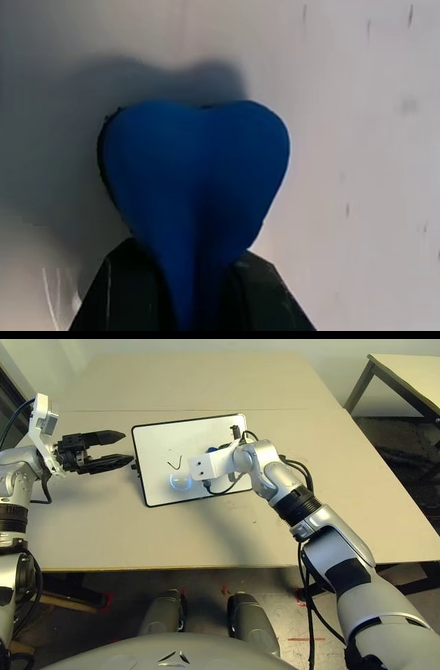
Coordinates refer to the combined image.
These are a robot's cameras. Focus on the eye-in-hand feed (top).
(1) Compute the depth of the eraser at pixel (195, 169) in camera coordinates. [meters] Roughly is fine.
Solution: The depth is 0.11 meters.
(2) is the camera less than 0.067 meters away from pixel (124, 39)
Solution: No
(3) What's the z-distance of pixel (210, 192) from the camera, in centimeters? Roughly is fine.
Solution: Estimated at 11 centimeters.
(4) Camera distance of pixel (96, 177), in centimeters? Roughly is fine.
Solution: Estimated at 13 centimeters.
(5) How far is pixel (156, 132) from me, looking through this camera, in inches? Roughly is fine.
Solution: Depth: 4 inches.
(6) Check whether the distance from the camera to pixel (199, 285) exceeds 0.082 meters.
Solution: Yes
